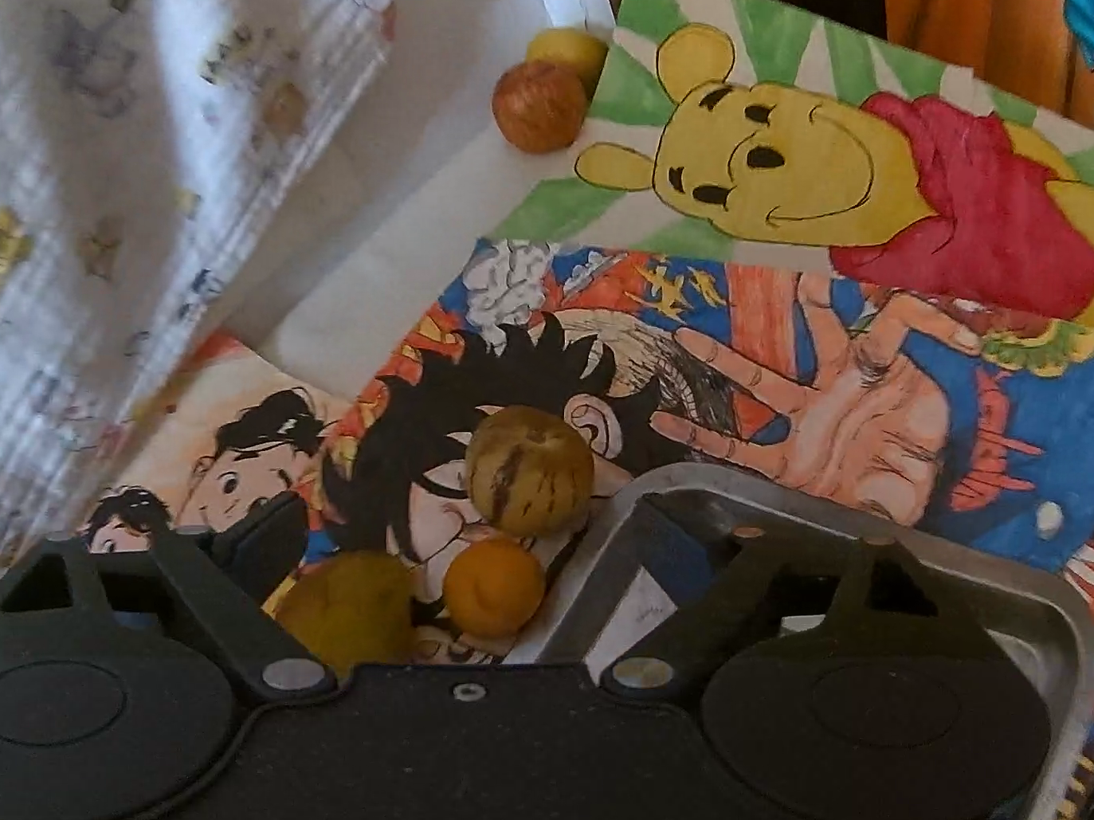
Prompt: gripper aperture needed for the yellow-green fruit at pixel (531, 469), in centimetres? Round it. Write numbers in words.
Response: five centimetres

